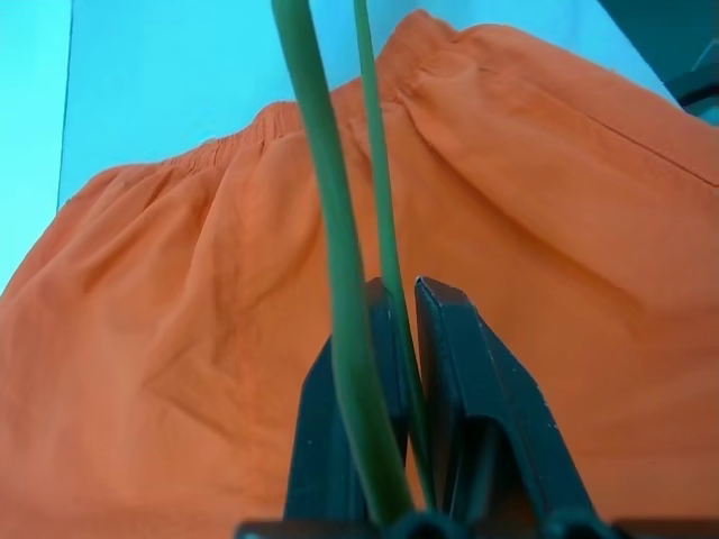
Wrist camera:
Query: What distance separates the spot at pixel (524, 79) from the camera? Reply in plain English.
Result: The camera is 19.2 cm from the spot at pixel (524, 79).
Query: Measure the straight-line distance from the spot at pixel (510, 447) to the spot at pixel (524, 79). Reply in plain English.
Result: About 17.9 cm, straight-line.
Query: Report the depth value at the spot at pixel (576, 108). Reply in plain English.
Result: It's about 18.1 cm away.
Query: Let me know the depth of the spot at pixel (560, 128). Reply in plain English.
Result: About 18.3 cm from the camera.
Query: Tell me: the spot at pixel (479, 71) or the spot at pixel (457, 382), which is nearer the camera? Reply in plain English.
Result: The spot at pixel (457, 382) sits closer.
